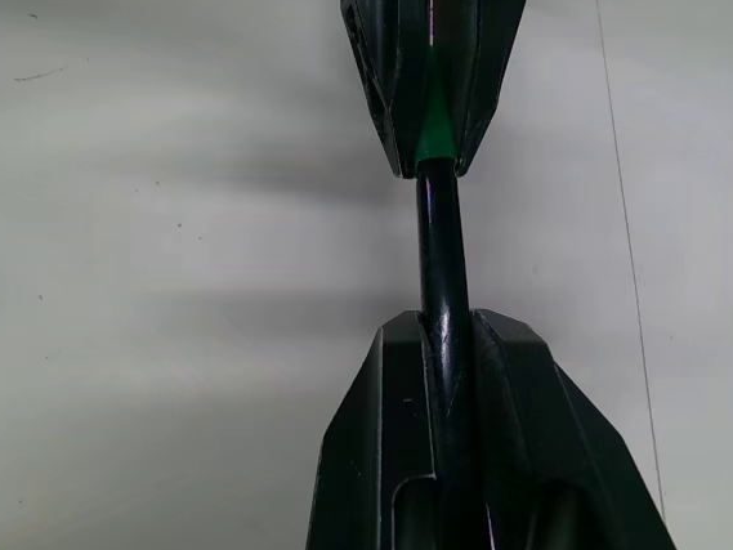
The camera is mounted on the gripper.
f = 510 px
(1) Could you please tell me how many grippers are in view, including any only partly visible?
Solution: Two grippers
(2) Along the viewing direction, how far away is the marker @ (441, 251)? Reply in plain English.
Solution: Somewhere near 96 millimeters.
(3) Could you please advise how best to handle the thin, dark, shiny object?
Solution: Grip it firmly but gently, keeping it aligned
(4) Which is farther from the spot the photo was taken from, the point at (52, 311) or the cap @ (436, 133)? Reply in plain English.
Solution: The point at (52, 311).
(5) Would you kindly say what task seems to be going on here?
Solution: Handing over or uncapping a pen-like object
